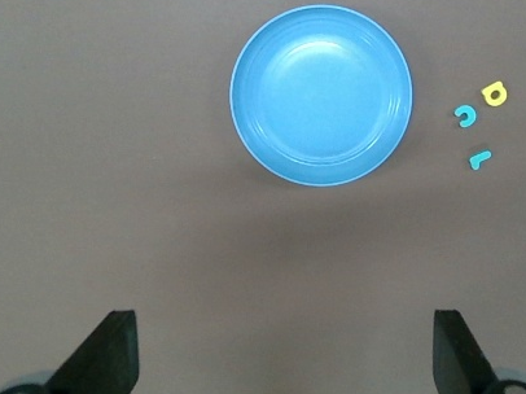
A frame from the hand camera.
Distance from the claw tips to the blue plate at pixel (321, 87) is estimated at 16.3 in.
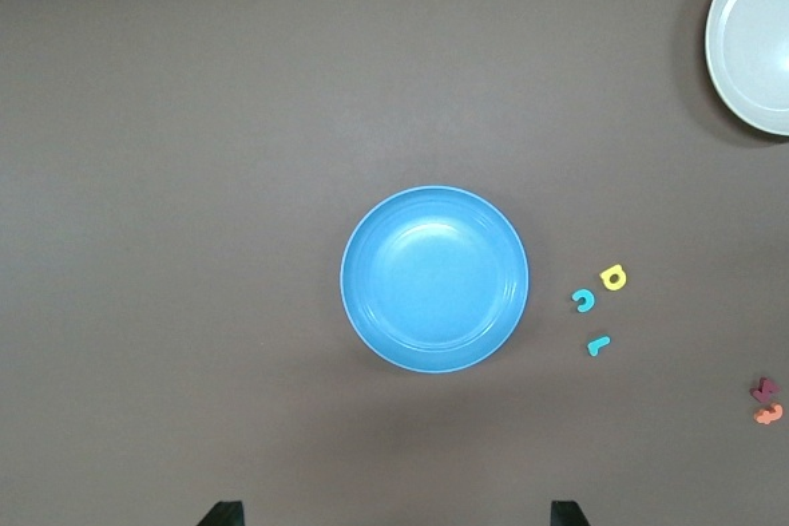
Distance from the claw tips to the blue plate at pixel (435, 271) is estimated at 16.3 in.
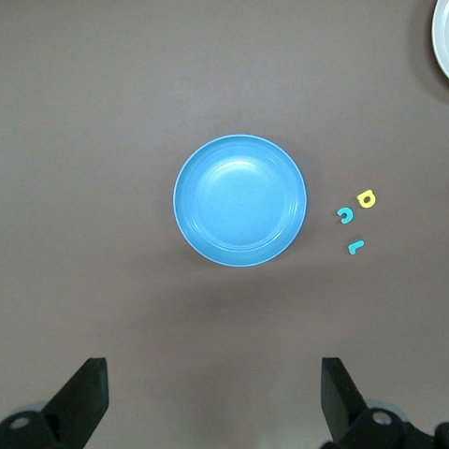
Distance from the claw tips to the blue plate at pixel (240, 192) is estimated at 16.1 in.
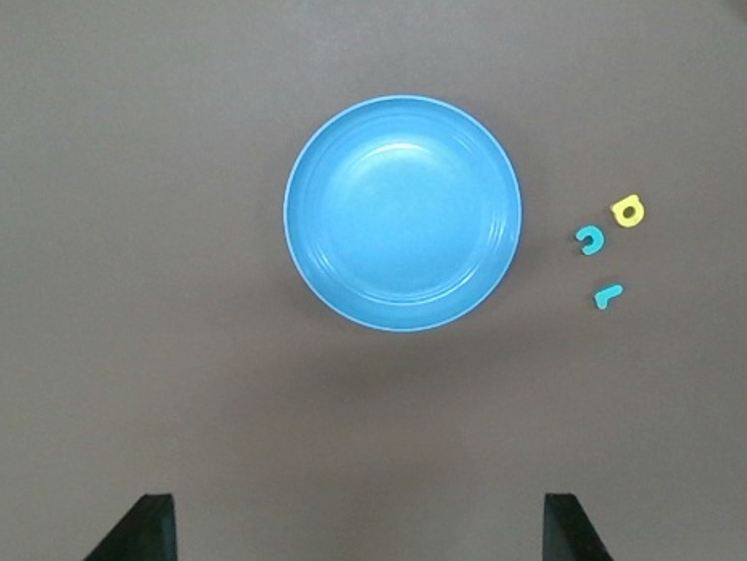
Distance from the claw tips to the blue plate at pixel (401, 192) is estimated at 15.5 in.
